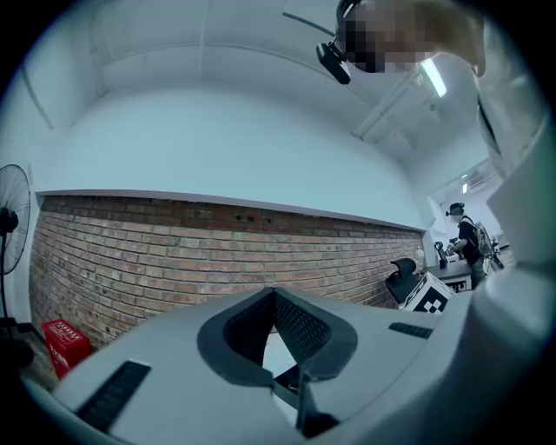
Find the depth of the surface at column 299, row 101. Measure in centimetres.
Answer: 143.5 cm.
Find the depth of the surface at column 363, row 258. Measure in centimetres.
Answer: 103.9 cm.
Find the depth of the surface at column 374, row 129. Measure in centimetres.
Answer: 153.6 cm.
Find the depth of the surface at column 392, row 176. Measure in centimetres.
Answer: 169.6 cm.
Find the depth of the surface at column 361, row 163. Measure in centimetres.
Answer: 136.3 cm.
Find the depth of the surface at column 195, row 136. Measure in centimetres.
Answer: 73.3 cm.
